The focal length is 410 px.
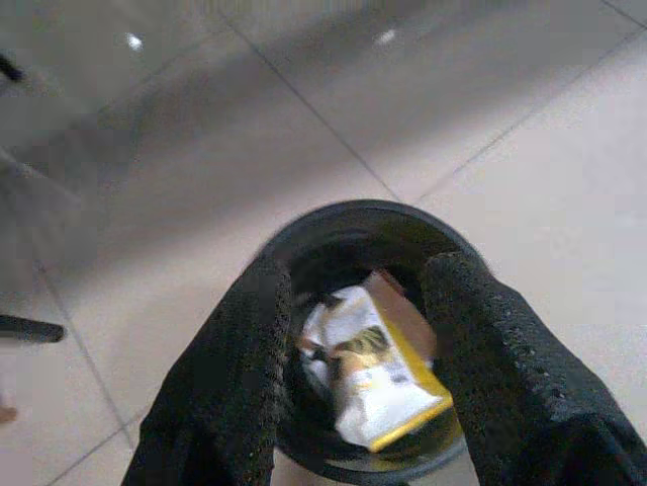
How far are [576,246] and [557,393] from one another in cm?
67.3

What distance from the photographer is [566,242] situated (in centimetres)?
63.3

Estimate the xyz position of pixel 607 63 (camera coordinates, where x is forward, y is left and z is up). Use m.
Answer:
(0.751, -0.521, 0.331)

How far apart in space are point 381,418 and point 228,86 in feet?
2.243

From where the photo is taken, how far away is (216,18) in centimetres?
85.8

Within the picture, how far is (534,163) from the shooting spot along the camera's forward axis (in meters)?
0.686

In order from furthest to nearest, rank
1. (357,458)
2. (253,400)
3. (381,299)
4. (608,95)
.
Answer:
(608,95), (381,299), (357,458), (253,400)

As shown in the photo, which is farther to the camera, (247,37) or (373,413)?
(247,37)

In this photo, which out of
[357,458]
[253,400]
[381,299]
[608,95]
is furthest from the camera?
[608,95]

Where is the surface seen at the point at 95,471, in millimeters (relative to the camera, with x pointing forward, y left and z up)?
(586, 336, -334)

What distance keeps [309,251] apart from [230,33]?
0.623m

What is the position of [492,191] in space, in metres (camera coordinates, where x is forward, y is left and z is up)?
(0.675, -0.276, 0.082)

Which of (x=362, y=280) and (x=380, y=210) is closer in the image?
(x=380, y=210)

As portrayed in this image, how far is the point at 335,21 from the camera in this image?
830mm

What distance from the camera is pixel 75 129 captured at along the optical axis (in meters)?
0.823

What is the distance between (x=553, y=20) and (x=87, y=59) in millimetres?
960

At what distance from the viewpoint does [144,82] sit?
83.2cm

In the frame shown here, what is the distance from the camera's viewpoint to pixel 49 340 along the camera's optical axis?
649mm

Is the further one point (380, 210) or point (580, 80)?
point (580, 80)

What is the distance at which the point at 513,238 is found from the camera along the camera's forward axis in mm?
644

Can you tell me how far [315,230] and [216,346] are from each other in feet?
1.146

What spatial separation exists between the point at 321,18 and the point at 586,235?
64.6cm

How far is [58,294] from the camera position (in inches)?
26.96
